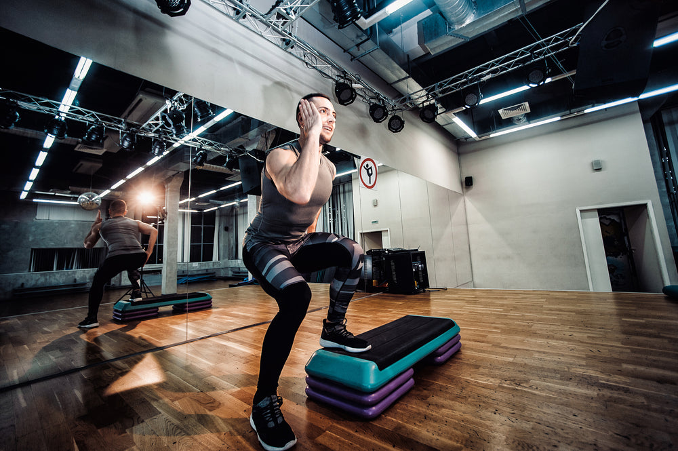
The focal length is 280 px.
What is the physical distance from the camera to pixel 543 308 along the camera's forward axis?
11.6ft

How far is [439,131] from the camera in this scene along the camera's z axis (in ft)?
23.0

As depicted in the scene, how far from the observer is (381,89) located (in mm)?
4926

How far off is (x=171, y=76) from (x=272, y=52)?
1412 mm

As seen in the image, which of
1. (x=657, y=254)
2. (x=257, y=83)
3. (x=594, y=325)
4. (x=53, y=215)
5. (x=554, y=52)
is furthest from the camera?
(x=657, y=254)

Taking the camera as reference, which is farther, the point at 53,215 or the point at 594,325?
the point at 594,325

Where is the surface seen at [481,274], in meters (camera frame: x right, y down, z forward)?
(3.61, 1.24, 7.13)

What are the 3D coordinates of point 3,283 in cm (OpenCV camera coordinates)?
(-219, 38, 183)

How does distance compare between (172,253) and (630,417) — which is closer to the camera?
(630,417)

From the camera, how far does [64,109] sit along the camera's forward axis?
2096 mm

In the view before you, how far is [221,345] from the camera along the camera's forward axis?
2.43 m

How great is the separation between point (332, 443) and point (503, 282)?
6986 mm

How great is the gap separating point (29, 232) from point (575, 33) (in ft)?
21.2

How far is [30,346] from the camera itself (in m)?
2.20

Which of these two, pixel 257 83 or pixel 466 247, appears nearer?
pixel 257 83

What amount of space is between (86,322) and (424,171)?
5854 mm

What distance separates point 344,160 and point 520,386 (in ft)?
12.0

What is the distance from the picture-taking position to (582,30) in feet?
11.8

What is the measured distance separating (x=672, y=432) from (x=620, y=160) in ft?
21.9

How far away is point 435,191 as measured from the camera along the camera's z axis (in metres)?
6.50

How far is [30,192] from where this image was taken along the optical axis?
7.00ft

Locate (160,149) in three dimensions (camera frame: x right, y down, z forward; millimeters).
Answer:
(-1702, -723, 2676)

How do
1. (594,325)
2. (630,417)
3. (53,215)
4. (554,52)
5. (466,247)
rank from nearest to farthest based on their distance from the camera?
(630,417) < (53,215) < (594,325) < (554,52) < (466,247)
